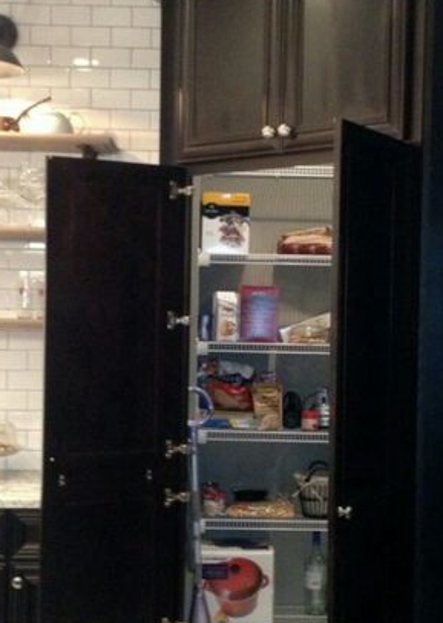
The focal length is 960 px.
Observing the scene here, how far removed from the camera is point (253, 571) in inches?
148

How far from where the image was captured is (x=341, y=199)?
7.41ft

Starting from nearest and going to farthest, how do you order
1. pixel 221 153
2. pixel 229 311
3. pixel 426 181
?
pixel 426 181
pixel 221 153
pixel 229 311

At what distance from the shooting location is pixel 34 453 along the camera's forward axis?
3760mm

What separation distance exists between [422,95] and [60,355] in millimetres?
1272

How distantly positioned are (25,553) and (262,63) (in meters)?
1.72

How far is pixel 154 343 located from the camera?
118 inches

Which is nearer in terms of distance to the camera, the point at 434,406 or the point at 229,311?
the point at 434,406

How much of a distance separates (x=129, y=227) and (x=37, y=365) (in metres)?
1.03

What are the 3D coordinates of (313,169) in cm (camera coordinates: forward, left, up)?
(394, -38, 58)

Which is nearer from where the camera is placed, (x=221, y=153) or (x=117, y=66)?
(x=221, y=153)

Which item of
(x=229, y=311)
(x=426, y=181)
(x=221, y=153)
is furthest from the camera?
(x=229, y=311)

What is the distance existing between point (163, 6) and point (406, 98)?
0.99 meters

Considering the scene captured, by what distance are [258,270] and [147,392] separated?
1.14 metres

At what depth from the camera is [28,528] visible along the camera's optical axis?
315 centimetres

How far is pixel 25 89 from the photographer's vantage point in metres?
3.78

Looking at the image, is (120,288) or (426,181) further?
(120,288)

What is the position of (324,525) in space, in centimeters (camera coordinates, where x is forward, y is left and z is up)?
(370, -40, -83)

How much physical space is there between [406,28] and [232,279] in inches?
64.7

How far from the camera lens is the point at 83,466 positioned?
9.57 ft

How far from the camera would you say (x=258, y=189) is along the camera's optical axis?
4.02m

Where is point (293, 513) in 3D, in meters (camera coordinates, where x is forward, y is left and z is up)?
(3.74, -0.28, -0.79)

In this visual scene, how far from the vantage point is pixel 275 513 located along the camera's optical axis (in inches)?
147
